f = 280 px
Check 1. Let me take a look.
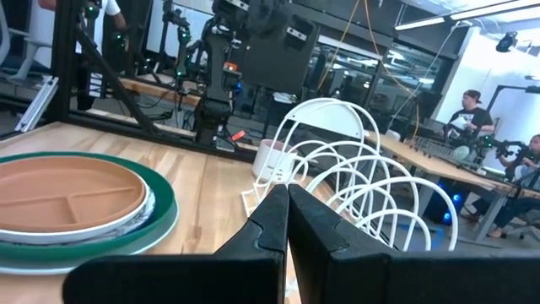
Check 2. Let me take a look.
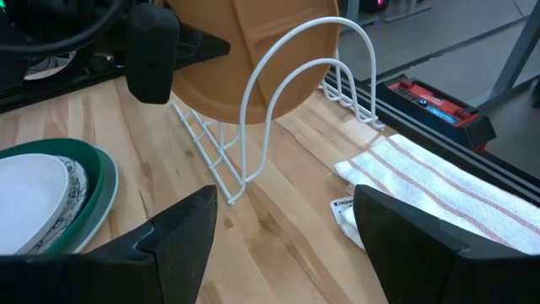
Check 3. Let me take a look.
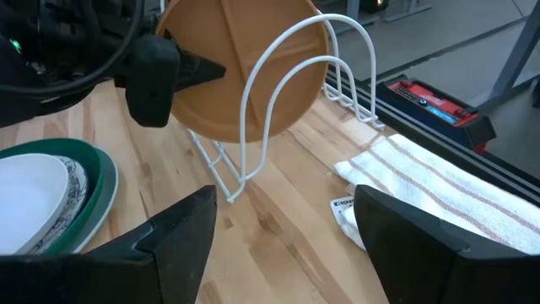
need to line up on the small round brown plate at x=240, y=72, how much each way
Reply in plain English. Correction is 4 cm left and 3 cm up.
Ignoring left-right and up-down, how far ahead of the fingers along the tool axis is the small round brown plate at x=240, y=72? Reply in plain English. Estimated 21 cm.
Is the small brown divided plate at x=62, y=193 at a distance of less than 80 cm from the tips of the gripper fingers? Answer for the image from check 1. Yep.
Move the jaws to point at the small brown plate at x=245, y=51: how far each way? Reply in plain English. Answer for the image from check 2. Jog 4 cm left and 5 cm up.
